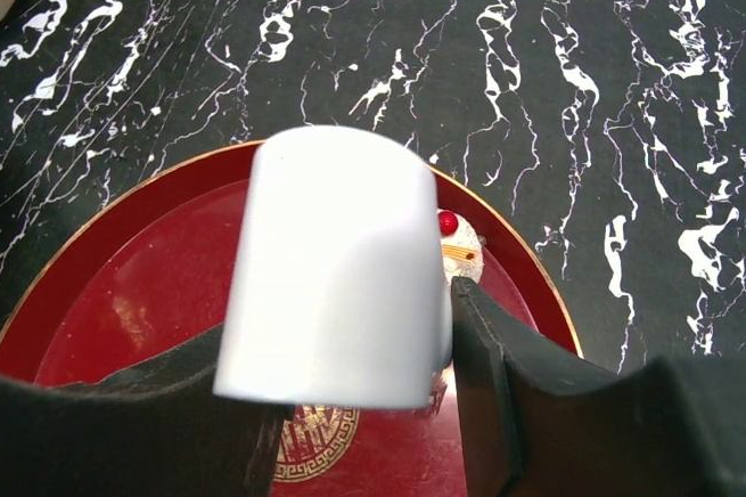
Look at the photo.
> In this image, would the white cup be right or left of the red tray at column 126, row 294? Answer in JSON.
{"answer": "right"}
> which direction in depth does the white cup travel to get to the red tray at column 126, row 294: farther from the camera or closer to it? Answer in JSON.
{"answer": "farther"}
